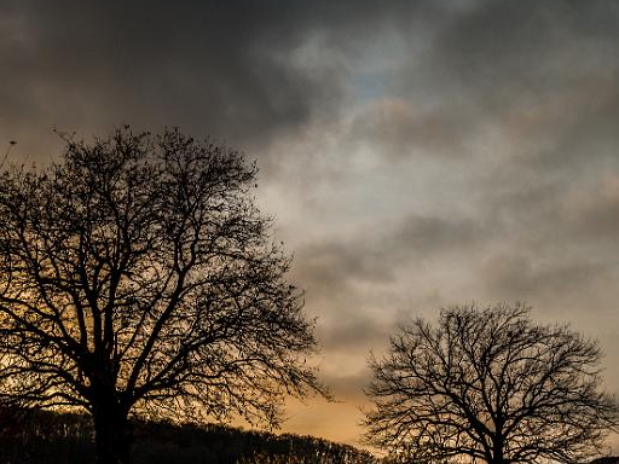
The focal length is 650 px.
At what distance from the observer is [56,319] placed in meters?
20.3

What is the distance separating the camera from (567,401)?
3317 centimetres

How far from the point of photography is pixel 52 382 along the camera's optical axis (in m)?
20.3

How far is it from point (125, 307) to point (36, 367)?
3288 millimetres

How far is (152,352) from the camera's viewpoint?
2138cm

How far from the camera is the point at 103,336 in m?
21.4

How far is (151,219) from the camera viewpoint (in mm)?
21435

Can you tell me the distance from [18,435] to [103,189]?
27.4 feet

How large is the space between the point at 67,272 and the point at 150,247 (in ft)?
9.11

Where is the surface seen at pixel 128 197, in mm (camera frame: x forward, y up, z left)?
(21651, 1151, 6111)

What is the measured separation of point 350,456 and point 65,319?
37.0 feet

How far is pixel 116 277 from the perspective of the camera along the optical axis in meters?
21.1

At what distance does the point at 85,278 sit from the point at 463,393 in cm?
2146

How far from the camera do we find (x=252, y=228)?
22.6 m

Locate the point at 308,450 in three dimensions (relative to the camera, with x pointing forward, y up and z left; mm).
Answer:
(20492, -7006, 28)

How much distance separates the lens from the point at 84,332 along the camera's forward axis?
21.0 m

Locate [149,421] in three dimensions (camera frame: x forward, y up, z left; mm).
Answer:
(21683, -6472, 5480)

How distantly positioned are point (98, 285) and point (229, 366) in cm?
509
